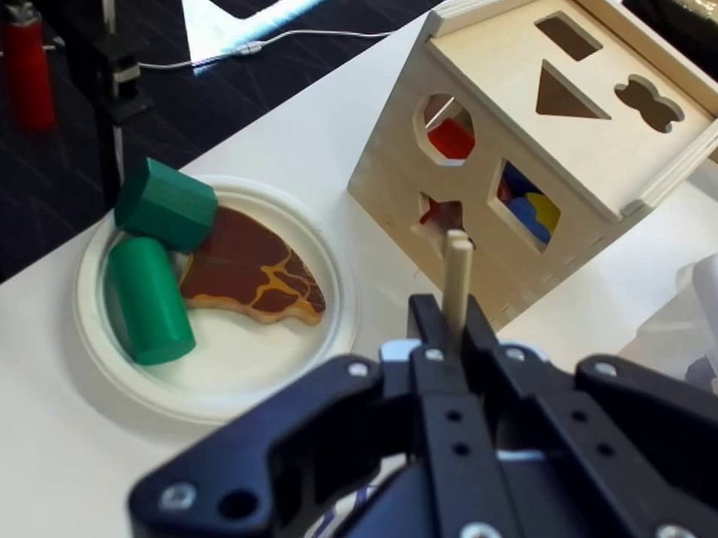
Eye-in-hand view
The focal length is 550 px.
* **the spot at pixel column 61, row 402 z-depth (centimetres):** 25.4
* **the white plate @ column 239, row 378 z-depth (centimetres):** 29.3
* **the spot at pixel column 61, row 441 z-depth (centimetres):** 24.6
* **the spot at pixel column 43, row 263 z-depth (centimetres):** 28.6
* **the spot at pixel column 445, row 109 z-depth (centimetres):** 35.4
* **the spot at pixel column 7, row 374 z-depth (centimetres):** 25.2
